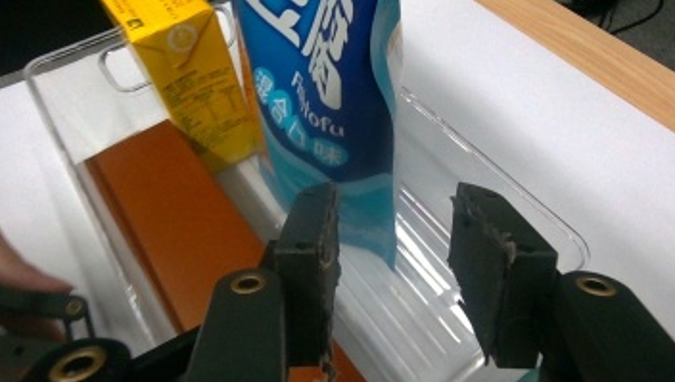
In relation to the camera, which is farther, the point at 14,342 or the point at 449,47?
the point at 449,47

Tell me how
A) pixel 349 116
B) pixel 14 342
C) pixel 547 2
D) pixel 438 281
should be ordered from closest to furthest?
pixel 349 116, pixel 14 342, pixel 438 281, pixel 547 2

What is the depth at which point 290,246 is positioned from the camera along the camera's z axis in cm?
7.5

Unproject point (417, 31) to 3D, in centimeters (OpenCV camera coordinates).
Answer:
(6.9, -13.8, 36.1)

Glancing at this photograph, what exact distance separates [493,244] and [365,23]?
2.49 inches

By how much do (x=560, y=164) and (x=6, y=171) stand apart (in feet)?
1.23

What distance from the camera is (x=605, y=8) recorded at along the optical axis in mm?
1375

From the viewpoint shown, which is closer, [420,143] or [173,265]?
[173,265]

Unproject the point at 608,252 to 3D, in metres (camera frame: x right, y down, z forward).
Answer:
(0.161, 0.037, 0.240)

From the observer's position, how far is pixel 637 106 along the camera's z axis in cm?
32.9

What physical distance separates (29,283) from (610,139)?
0.35 meters

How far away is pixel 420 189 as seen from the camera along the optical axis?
0.887 feet

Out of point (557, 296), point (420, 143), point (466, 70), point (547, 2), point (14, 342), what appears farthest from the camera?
point (547, 2)

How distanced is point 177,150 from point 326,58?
124 millimetres

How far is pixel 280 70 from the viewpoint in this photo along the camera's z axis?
16.2 cm

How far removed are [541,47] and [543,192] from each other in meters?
0.15

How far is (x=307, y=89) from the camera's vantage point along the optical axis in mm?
146

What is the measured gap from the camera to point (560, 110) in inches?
11.94

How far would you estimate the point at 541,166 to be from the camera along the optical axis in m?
0.28

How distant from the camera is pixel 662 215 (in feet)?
0.82

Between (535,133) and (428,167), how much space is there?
8.5 cm

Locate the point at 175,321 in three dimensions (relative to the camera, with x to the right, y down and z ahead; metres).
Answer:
(-0.065, 0.052, 0.169)
